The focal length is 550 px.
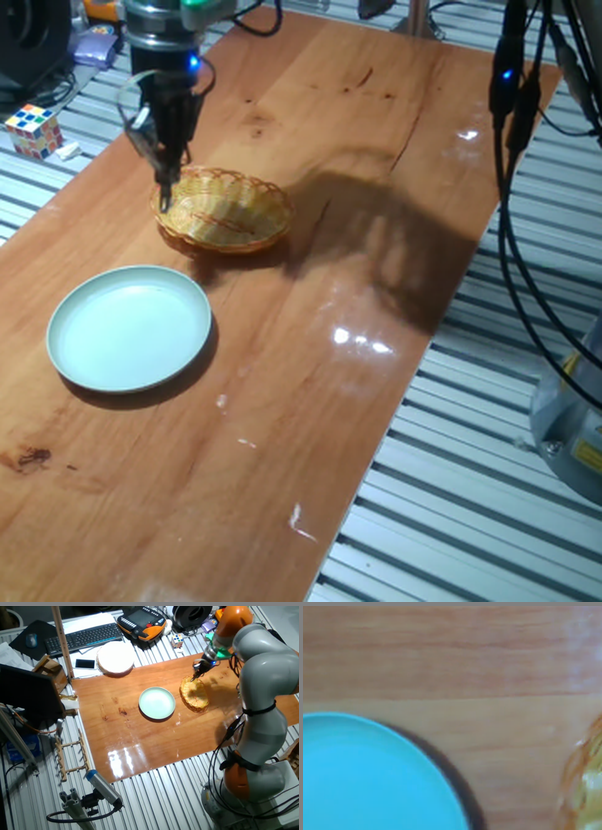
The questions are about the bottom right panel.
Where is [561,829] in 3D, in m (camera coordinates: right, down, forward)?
(0.061, 0.064, 0.310)

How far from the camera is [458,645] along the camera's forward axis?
0.37 m

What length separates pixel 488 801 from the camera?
366 millimetres

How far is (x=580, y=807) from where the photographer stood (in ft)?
1.03

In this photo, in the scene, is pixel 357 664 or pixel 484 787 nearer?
pixel 484 787

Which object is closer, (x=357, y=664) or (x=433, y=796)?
(x=433, y=796)

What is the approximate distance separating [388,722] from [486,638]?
0.296 ft

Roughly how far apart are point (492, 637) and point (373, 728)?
9.7 centimetres

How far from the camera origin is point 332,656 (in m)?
0.41

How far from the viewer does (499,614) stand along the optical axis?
14.25 inches

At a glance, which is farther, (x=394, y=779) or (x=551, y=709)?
(x=394, y=779)

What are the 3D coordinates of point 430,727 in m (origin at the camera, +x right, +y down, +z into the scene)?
(-0.014, 0.007, 0.382)

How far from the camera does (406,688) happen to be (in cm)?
38.9

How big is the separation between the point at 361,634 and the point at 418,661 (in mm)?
47

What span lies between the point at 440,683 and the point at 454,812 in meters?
0.09

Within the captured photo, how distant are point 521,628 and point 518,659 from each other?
0.065ft

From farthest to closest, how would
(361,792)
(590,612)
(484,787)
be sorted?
(361,792) > (484,787) > (590,612)

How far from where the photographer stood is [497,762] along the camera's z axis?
36.3 centimetres

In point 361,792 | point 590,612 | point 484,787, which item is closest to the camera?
point 590,612

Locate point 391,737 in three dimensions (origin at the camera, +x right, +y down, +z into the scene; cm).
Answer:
(-3.8, 1.3, 36.6)

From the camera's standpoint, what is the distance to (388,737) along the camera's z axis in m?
0.37

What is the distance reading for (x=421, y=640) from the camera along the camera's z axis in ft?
1.26

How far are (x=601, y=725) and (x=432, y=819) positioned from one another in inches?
5.42
